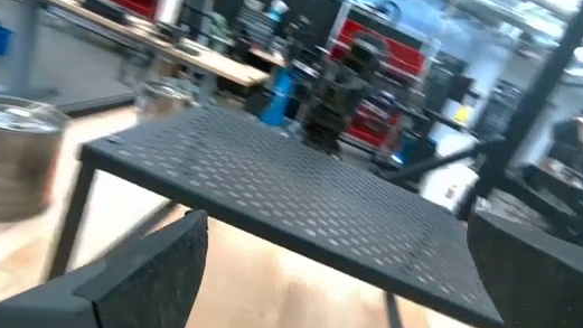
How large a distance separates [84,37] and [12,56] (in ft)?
6.333

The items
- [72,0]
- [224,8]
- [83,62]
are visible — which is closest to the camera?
[72,0]

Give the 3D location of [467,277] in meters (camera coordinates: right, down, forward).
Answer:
(0.121, 0.078, 0.243)

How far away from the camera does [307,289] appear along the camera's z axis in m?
0.392

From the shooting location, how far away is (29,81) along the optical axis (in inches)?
114.61

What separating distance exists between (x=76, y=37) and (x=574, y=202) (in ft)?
17.811

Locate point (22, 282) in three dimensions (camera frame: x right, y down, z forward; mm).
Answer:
(-201, 89, 278)

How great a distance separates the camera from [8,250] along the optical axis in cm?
29.8

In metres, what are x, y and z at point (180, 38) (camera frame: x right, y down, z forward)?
(-0.746, -0.848, 2.494)

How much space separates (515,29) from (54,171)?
16.928ft

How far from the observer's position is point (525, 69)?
4.356 meters

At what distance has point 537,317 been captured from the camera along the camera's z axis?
77 mm

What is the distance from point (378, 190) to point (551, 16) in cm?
513.2

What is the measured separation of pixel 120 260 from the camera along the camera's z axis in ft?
0.244

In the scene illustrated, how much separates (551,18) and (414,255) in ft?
17.114

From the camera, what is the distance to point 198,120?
0.345m

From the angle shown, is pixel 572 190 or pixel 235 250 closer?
pixel 235 250

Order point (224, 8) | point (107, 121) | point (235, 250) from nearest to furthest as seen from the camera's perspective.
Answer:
1. point (235, 250)
2. point (107, 121)
3. point (224, 8)

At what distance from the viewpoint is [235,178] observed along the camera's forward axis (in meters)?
0.257

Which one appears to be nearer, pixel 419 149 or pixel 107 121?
pixel 107 121

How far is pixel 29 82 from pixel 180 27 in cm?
135.1

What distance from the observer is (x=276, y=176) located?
0.291 meters
